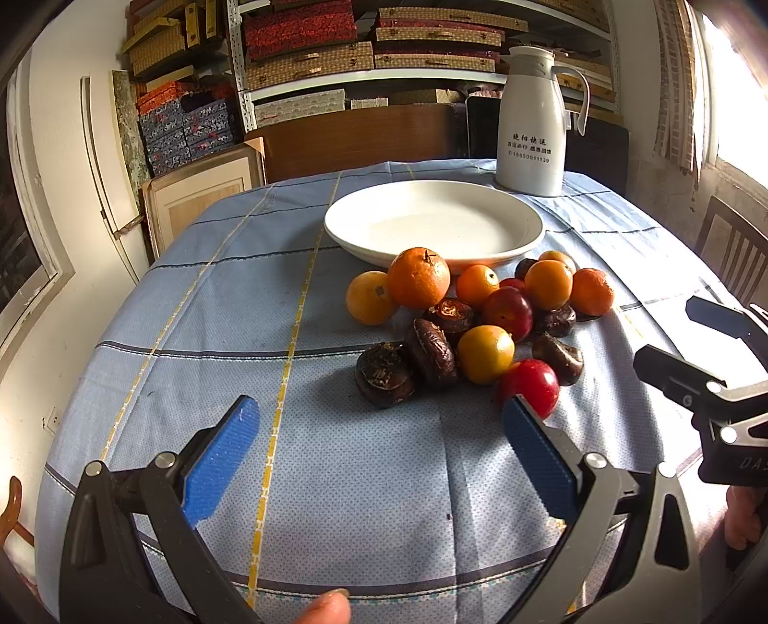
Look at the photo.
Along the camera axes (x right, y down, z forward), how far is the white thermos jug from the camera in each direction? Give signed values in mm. (270, -335, 383)
